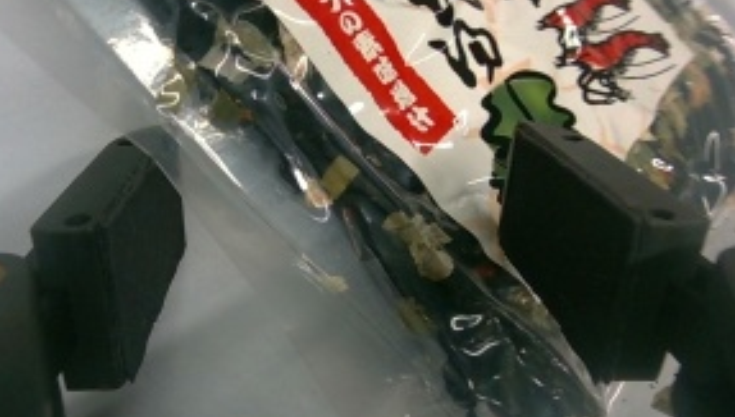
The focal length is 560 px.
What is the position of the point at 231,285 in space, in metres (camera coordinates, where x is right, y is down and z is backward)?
(-0.024, 0.013, -0.095)

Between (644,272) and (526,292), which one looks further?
(526,292)

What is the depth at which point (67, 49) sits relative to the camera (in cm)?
8.5

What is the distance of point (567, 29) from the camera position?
137mm

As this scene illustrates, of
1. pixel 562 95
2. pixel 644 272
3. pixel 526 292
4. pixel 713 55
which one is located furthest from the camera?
pixel 713 55

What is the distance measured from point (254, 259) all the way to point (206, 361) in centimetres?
1.9

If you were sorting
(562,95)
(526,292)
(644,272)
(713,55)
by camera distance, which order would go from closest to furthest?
(644,272) < (526,292) < (562,95) < (713,55)

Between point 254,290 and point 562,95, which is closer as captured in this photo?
point 254,290

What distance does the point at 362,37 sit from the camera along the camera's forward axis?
0.349 ft

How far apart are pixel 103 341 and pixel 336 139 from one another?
0.158 feet

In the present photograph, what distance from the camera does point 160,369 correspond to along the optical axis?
8.7 cm

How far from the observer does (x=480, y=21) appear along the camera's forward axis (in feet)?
0.400

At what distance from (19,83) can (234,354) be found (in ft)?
0.194

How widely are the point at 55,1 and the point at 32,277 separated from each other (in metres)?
0.050

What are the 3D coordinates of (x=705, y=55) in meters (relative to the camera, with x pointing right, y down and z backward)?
(0.093, -0.043, -0.163)

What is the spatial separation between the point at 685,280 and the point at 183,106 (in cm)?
7.7

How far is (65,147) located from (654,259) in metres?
0.090

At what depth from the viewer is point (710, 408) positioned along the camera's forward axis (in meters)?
0.070

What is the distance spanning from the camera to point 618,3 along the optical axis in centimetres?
15.1

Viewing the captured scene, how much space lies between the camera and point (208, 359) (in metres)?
0.091

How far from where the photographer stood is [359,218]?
94 millimetres

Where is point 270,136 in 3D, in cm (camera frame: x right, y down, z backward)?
(-1.6, -1.2, -9.1)
